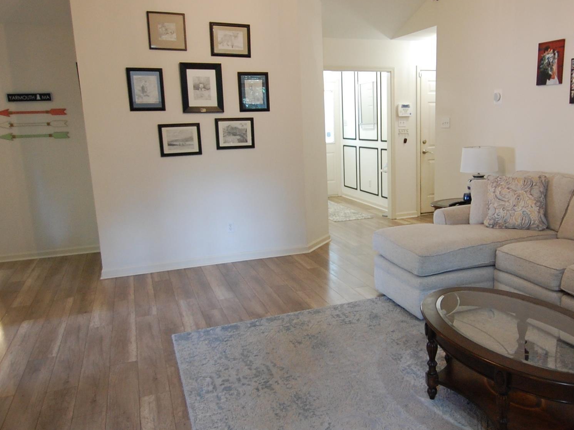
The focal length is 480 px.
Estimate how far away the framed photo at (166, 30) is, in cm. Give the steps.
Edge pixels: (147, 30), (185, 30)
True size ≈ 35.5 cm
Size in the image = 185 − 147 = 38 px
Depth = focal length × true size / size in the image = 480 × 35.5 / 38 = 448.4 cm
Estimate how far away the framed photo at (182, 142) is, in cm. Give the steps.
Edge pixels: (159, 140), (200, 140)
True size ≈ 39.2 cm
Size in the image = 200 − 159 = 41 px
Depth = focal length × true size / size in the image = 480 × 39.2 / 41 = 458.9 cm
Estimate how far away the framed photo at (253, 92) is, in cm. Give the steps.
Edge pixels: (253, 72), (253, 111)
True size ≈ 39.9 cm
Size in the image = 111 − 72 = 39 px
Depth = focal length × true size / size in the image = 480 × 39.9 / 39 = 491.1 cm
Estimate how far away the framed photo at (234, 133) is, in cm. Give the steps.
Edge pixels: (215, 133), (253, 133)
True size ≈ 37.2 cm
Size in the image = 253 − 215 = 38 px
Depth = focal length × true size / size in the image = 480 × 37.2 / 38 = 469.9 cm
